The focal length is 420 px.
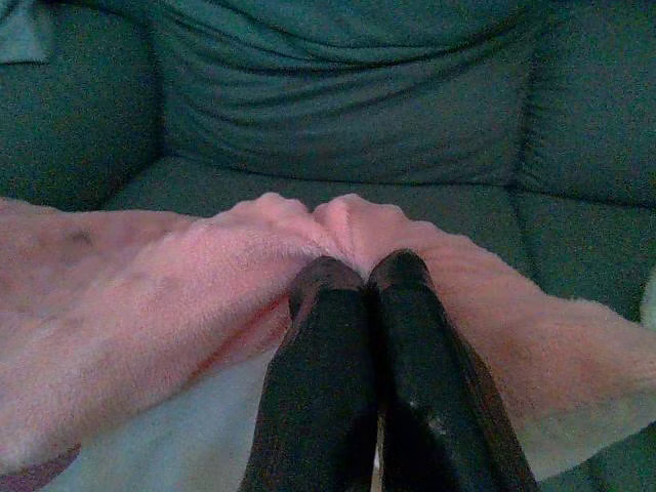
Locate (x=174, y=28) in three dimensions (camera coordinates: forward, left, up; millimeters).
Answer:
(484, 184, 252)

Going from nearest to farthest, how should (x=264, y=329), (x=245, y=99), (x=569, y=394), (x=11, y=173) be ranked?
(x=569, y=394) → (x=264, y=329) → (x=11, y=173) → (x=245, y=99)

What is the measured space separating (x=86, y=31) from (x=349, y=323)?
60.3 cm

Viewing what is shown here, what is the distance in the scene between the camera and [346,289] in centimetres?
7.4

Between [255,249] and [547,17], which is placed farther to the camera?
[547,17]

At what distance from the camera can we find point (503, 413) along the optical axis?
0.060 meters

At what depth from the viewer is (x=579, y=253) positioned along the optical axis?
43.8cm

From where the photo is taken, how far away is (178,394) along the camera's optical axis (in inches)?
3.67

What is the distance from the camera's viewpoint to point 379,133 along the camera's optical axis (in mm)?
487

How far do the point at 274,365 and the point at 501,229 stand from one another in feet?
1.490

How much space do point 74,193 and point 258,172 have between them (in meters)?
0.211

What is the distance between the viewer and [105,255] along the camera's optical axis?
0.494 ft

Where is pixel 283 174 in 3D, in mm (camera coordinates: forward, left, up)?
(527, 59, 85)

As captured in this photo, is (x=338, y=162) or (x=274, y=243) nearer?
(x=274, y=243)

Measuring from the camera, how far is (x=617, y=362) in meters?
0.075

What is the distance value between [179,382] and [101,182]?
1.562ft

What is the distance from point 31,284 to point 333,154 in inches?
15.91

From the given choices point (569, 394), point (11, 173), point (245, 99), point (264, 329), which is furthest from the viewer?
point (245, 99)

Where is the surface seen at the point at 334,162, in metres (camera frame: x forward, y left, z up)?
(0.508, -0.006, 0.097)

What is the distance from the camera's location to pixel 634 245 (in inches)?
17.51

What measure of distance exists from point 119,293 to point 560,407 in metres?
0.101

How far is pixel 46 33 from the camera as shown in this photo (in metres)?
0.473

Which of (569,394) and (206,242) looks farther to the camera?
(206,242)
